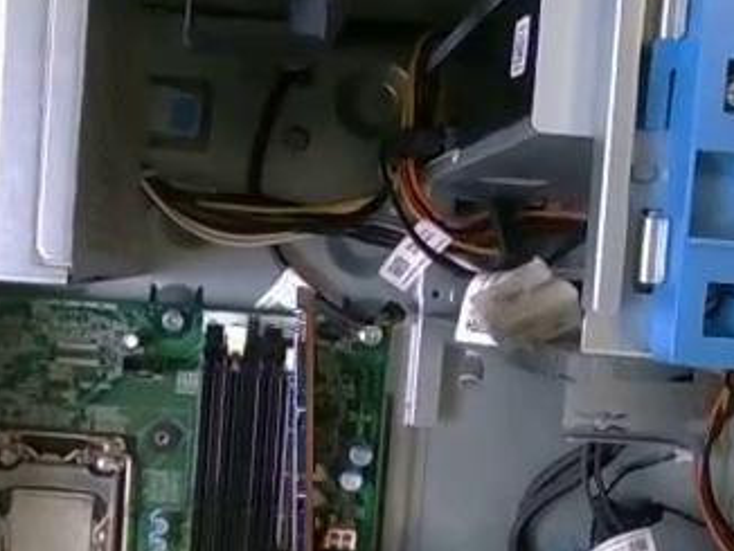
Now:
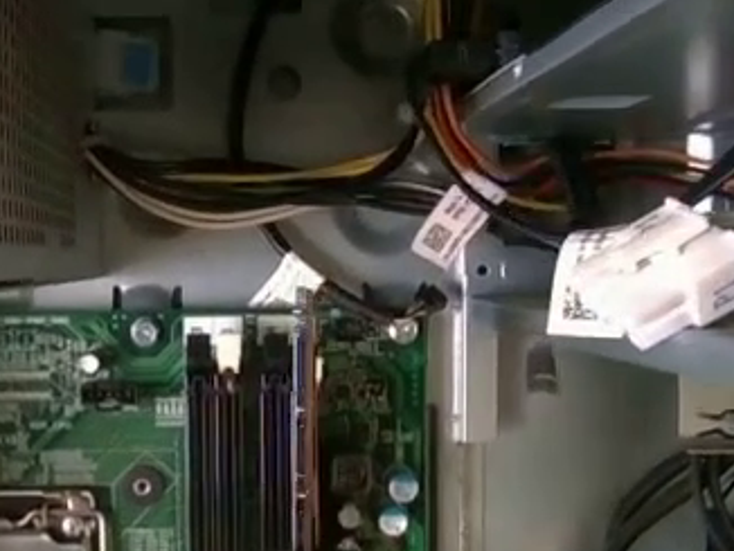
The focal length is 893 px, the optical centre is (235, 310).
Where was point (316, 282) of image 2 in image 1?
[308, 292]
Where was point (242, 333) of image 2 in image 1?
[247, 327]
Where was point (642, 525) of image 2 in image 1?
[545, 500]
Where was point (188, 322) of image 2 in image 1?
[206, 315]
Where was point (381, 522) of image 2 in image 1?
[341, 479]
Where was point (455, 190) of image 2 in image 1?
[414, 233]
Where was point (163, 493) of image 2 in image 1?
[177, 444]
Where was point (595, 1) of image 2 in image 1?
[492, 128]
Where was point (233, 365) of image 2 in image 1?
[239, 350]
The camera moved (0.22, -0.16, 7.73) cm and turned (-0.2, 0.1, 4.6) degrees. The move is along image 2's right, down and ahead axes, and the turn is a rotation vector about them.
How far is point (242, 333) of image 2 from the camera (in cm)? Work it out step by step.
Same point in image 1: (247, 327)
Lens distortion: small
Without the rotation = (247, 327) rotated by (0.2, -0.1, -4.6) degrees = (247, 323)
Disparity in y = 323 − 333 = -10 px
Pixels from centre = 323 − 310 = 13 px
Depth = (focal length × move down − pixels from centre × move ahead) / disparity = (893 × (-0.16) − 13 × 7.73) / (-10) = (-142.88 − 100.49) / (-10) = -243.37 / (-10) = 24.3 cm
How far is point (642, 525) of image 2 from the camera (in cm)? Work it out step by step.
Same point in image 1: (545, 500)
Lens distortion: small
Without the rotation = (545, 500) rotated by (0.2, -0.1, -4.6) degrees = (557, 471)
Disparity in x = 557 − 642 = -85 px
Pixels from centre = 557 − 235 = 322 px
Depth = (focal length × move right − pixels from centre × move ahead) / disparity = (893 × 0.22 − 322 × 7.73) / (-85) = (196.46 − 2489.06) / (-85) = -2292.6 / (-85) = 27.0 cm
